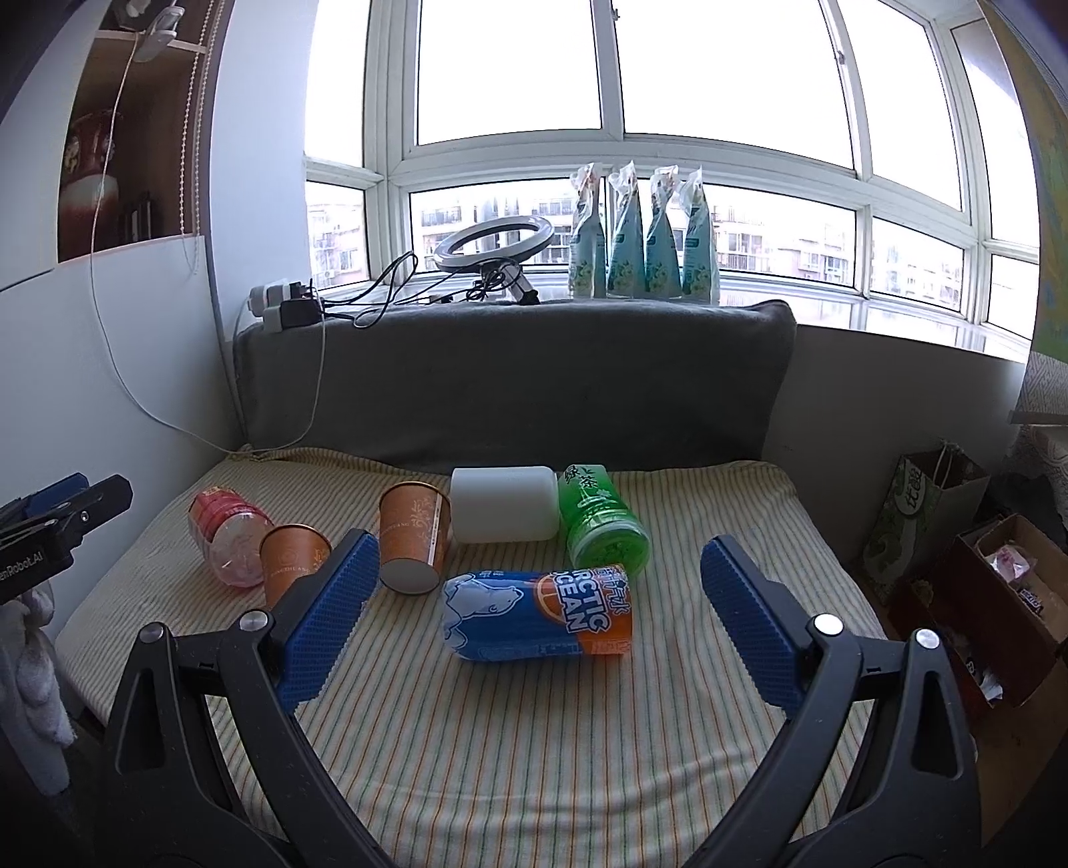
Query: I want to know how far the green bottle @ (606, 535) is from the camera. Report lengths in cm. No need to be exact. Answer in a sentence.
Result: I'd estimate 30 cm.
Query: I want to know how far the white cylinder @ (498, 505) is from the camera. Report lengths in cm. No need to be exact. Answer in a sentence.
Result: I'd estimate 36 cm.
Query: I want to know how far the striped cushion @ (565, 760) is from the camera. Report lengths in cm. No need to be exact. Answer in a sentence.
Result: I'd estimate 18 cm.
